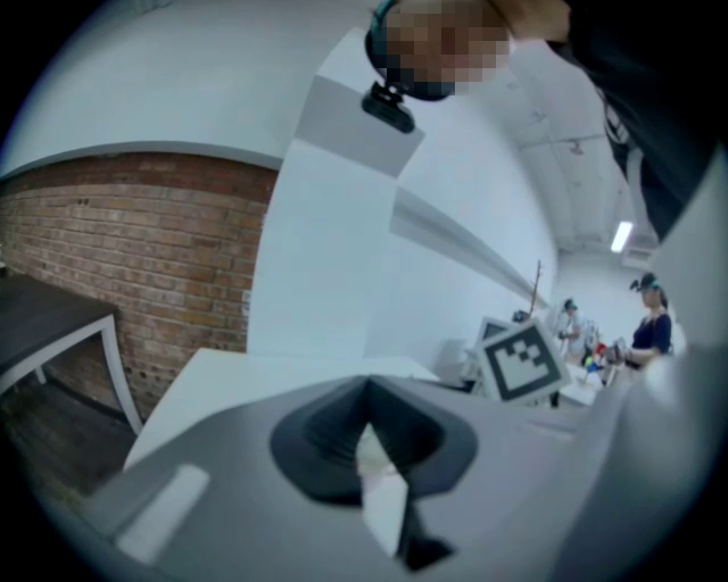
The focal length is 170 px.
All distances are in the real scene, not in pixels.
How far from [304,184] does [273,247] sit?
0.704 feet

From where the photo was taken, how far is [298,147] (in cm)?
42.8

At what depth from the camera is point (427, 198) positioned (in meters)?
0.700

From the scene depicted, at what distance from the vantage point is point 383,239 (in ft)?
1.988

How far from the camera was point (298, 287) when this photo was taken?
0.505 meters

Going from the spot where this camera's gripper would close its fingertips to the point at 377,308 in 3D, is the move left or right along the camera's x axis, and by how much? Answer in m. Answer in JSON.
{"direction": "right", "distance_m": 0.049}

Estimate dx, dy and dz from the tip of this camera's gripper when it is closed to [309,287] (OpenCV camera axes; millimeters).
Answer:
(-182, -63, 410)

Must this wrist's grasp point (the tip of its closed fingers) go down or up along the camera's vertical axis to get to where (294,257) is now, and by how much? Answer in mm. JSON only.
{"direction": "up", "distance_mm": 152}

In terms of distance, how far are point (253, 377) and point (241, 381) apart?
32mm

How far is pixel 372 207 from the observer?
0.568 m

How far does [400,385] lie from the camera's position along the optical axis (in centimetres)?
9.0

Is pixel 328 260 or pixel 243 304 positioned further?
pixel 243 304

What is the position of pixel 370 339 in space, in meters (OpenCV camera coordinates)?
(0.024, 0.255, 0.865)

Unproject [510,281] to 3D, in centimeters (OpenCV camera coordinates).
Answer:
(163.9, -10.1, 160.5)

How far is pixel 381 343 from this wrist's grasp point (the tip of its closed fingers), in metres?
0.831

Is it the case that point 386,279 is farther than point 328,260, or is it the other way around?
point 386,279

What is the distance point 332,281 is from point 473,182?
3.478ft

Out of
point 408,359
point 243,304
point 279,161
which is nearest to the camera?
point 279,161

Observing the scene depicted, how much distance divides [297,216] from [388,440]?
0.544m

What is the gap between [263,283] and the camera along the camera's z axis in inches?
18.13

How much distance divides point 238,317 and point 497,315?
2.149m

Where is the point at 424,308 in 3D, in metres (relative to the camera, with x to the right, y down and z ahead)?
(0.360, 0.112, 1.007)

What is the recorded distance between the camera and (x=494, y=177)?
99.1 centimetres

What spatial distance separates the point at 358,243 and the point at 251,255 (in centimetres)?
41.5

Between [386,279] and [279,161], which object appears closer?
[279,161]

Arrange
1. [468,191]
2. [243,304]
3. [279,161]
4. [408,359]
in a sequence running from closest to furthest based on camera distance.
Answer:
[279,161], [243,304], [408,359], [468,191]

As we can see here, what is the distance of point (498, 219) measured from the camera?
41.17 inches
